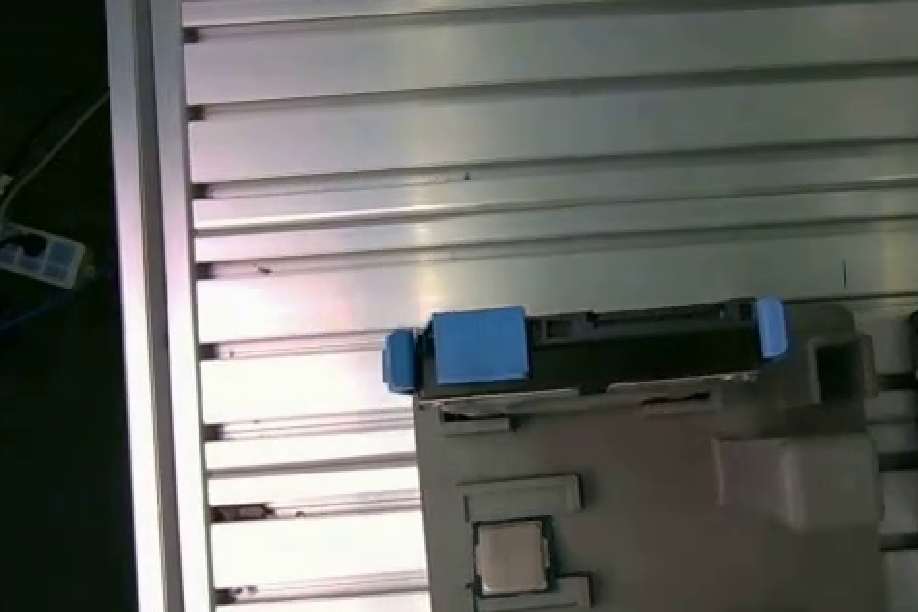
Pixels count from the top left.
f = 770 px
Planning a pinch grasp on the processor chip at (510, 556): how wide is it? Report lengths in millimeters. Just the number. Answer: 34
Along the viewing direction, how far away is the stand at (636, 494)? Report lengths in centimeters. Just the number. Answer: 37
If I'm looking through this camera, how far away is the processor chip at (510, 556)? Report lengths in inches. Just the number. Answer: 14
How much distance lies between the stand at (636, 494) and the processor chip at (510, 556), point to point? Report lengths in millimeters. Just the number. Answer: 67
